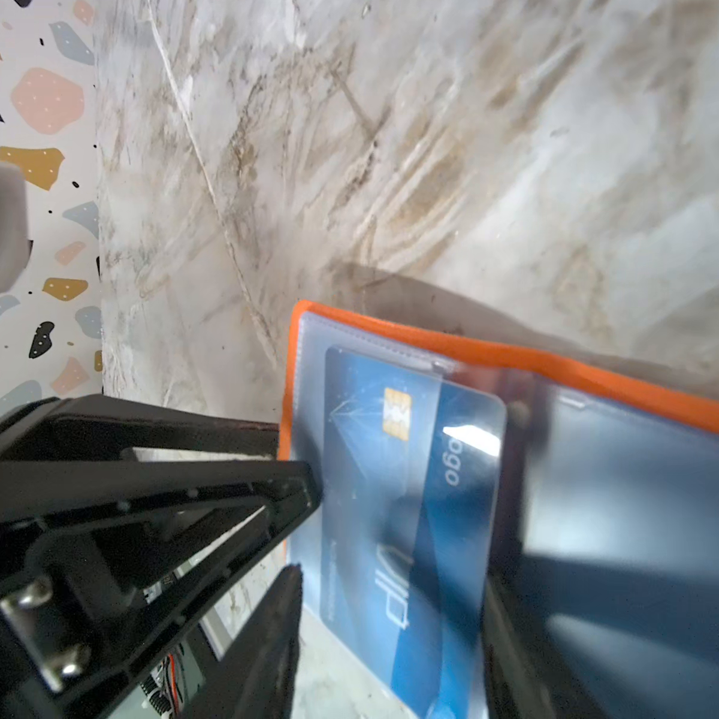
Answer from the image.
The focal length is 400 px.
**How much does the blue credit card measure along its longest side? I need it in millimeters.**
82mm

**Distance of the orange cover from the lens? I need it in millimeters.**
71mm

**What's the distance from my viewpoint to the blue credit card? I need it in millimeters.**
95mm

